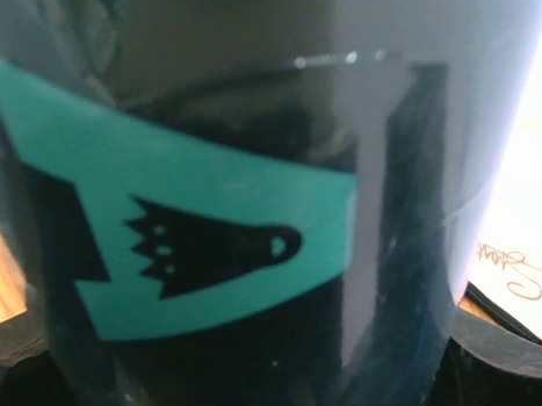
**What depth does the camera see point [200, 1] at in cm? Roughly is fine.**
4 cm.

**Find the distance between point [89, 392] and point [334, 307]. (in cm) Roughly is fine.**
4 cm.

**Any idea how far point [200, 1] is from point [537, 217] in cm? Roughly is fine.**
61 cm.

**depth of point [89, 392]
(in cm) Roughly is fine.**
7 cm.

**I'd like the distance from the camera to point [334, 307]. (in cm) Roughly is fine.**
6 cm.

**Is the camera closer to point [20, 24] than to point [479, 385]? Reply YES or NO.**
YES.

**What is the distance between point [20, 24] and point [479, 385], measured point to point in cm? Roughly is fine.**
7 cm.

